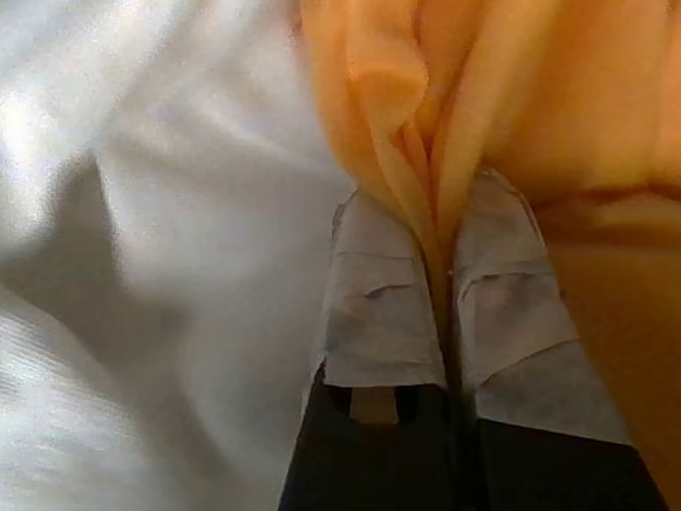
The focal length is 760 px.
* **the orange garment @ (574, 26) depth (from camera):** 4.9 inches
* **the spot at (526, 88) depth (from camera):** 5.0 inches
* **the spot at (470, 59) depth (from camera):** 4.8 inches
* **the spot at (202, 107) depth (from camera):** 5.3 inches
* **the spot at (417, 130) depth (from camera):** 4.9 inches
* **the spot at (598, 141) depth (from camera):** 5.1 inches
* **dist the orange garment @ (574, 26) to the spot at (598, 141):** 0.8 inches
